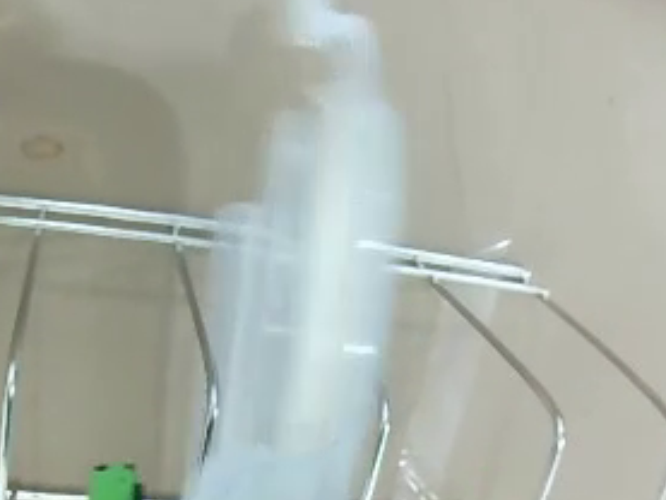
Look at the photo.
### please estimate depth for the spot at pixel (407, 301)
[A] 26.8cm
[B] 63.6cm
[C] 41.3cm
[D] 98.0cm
[A]

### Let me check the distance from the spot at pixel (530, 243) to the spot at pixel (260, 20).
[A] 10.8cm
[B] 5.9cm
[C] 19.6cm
[A]

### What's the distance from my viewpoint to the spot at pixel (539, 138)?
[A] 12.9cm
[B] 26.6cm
[B]

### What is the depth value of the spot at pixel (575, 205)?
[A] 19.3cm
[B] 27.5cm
[B]

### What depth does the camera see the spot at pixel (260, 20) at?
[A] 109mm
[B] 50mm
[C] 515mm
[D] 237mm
[D]

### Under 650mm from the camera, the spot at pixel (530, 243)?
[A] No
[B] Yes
[B]

